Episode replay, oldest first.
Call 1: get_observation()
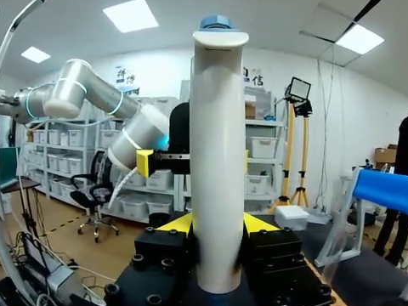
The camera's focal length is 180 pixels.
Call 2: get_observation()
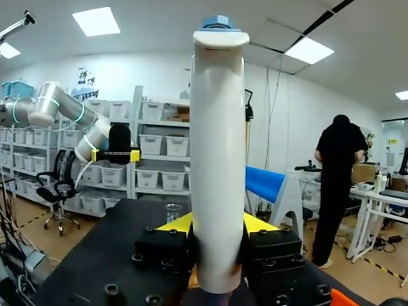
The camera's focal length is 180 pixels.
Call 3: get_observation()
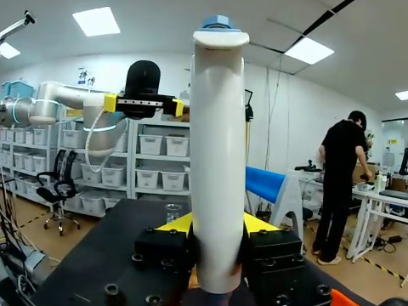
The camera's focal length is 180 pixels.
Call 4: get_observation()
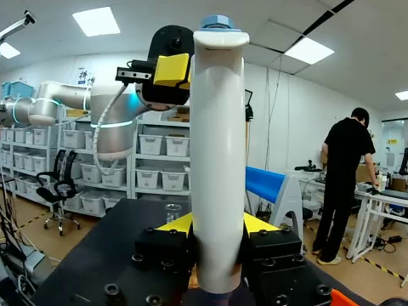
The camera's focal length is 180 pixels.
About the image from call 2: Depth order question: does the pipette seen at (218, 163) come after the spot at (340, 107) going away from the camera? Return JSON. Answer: {"result": false}
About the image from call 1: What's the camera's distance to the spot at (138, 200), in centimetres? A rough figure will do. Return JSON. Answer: {"result_cm": 209}
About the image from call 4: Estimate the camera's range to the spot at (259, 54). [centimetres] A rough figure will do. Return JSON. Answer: {"result_cm": 247}
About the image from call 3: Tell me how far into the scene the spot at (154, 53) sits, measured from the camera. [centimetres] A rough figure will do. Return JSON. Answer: {"result_cm": 257}
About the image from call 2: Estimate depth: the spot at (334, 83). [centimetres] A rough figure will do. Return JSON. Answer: {"result_cm": 286}
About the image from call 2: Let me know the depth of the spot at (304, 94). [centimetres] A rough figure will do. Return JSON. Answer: {"result_cm": 300}
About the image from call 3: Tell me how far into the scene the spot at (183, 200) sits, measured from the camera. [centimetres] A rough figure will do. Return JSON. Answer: {"result_cm": 242}
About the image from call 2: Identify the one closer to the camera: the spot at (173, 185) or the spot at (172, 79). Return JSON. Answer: {"result": "spot at (173, 185)"}
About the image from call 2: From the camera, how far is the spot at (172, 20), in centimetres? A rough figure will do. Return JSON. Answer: {"result_cm": 179}
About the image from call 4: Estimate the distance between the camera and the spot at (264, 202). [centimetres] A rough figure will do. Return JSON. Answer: {"result_cm": 284}
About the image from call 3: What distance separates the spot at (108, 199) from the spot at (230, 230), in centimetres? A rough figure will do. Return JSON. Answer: {"result_cm": 243}
